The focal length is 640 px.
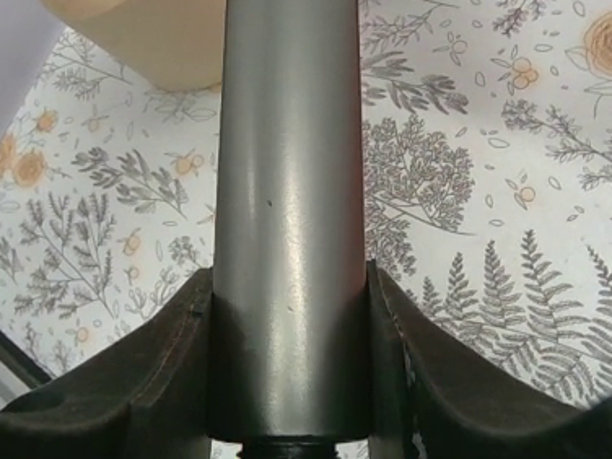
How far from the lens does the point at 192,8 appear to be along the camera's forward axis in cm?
34.9

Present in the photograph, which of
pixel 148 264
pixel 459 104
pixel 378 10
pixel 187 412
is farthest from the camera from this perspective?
pixel 148 264

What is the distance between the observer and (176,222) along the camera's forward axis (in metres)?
0.411

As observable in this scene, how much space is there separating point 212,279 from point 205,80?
300 mm

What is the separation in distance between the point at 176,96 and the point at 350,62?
31.3cm

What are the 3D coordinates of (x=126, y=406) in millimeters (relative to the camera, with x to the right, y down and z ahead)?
(-20, 19, 70)

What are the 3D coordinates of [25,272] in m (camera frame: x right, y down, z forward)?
(-0.200, 0.031, 0.454)

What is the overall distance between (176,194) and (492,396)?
357 millimetres

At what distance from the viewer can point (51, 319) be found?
43.5 cm

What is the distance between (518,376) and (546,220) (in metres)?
0.078

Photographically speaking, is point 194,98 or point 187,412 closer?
point 187,412

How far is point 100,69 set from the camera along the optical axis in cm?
46.6

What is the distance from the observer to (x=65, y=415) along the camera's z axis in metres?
0.068

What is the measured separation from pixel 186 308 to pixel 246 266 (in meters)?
0.016

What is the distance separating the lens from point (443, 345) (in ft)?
0.321

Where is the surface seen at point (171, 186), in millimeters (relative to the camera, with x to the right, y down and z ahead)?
(-88, -28, 419)

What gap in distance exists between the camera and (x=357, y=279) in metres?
0.129

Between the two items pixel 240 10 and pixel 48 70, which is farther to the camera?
pixel 48 70

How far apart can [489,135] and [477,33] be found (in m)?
0.062

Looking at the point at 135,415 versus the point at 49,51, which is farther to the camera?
the point at 49,51

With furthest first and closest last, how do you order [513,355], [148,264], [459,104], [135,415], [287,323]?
1. [148,264]
2. [459,104]
3. [513,355]
4. [287,323]
5. [135,415]

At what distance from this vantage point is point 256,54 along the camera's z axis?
5.35 inches

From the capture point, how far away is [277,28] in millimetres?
136
